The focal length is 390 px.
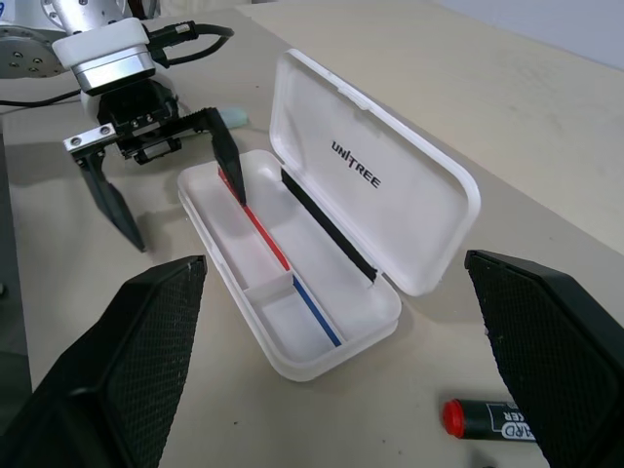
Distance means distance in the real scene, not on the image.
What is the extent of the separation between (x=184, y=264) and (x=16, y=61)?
0.287 metres

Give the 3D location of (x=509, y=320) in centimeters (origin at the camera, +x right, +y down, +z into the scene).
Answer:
(4.3, 1.9, 8.1)

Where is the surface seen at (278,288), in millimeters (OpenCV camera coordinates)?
(-19, 37, 254)

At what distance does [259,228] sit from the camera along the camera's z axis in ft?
0.963

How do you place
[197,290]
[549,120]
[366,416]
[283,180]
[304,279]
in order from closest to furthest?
[197,290]
[366,416]
[304,279]
[283,180]
[549,120]

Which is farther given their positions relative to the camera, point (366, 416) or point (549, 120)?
point (549, 120)

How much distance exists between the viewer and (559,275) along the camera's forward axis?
0.073 m

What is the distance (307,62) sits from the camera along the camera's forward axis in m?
0.264

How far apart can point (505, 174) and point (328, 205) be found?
193mm

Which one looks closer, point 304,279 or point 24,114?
point 304,279

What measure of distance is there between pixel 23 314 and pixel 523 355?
274 mm

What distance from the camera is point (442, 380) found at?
216 mm

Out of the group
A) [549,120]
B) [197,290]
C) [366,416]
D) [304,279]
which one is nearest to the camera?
[197,290]

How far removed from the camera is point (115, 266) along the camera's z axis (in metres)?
0.266

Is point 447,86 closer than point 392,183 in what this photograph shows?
No

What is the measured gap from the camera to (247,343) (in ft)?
0.751

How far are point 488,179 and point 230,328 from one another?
274 mm

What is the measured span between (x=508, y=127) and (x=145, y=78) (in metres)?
0.389

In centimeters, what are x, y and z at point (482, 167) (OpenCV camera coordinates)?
(17.1, -6.4, 37.5)

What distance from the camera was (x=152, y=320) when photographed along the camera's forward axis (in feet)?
0.225

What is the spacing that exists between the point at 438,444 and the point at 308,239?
15.8 cm

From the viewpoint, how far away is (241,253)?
27.9cm

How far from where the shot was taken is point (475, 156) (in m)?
0.388
